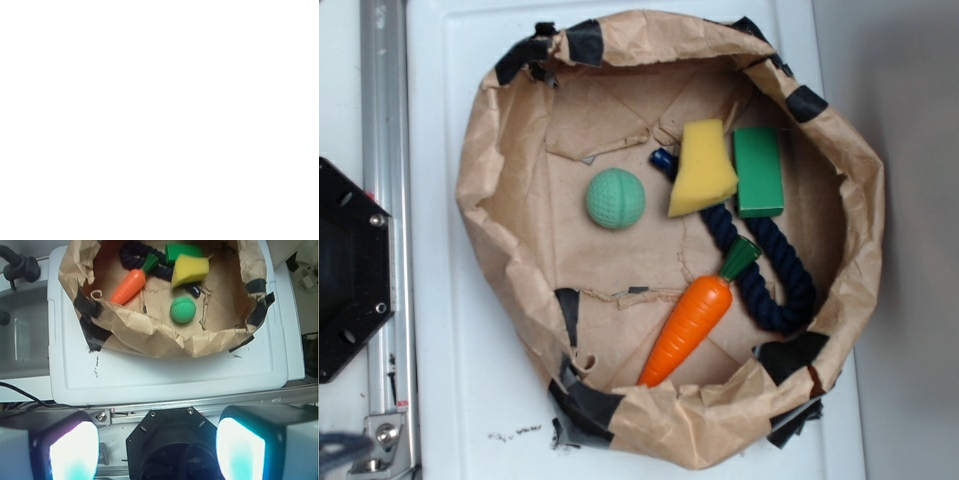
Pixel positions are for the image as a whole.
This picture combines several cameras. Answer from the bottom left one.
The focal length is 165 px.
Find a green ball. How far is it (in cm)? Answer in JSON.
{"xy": [183, 310], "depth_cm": 24.3}
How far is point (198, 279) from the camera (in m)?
0.256
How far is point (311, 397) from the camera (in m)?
0.262
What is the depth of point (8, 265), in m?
0.257
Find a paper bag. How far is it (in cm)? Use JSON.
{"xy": [149, 335], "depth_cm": 16.8}
